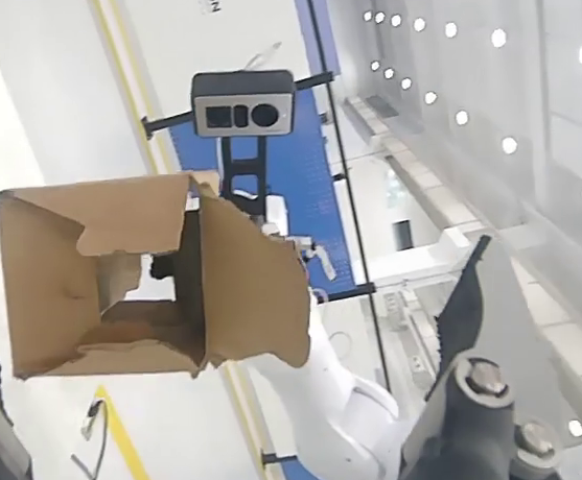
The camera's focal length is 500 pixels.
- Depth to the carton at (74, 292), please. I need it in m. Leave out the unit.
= 0.207
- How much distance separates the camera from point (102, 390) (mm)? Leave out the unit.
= 1866
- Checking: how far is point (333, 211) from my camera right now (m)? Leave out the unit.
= 3.372
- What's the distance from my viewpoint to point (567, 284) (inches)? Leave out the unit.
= 249.1
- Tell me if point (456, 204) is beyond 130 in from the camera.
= Yes.
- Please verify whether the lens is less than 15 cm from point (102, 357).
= No.
